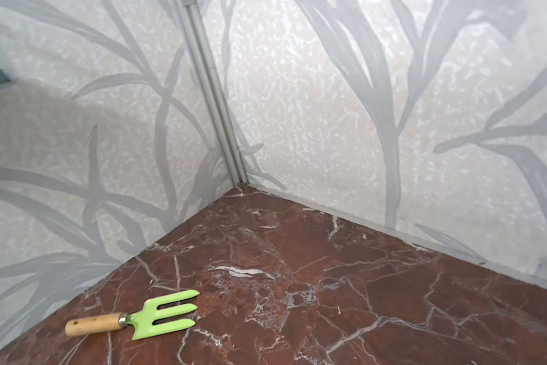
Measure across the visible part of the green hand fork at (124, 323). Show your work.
True size: about 18.5 cm
Edge pixels: (70, 336), (196, 307)
Size in pixels = sqrt((196 - 70)^2 + (336 - 307)^2) = 129 px
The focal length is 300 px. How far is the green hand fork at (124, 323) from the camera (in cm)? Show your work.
Distance from the camera = focal length * true size / size in pixels = 300 * 18.5 / 129 = 43.0 cm
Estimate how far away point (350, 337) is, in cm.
35.8
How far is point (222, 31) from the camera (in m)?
0.546
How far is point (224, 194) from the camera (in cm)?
68.8
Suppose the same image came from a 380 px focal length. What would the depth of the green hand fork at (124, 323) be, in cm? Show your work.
Distance from the camera = focal length * true size / size in pixels = 380 * 18.5 / 129 = 54.5 cm
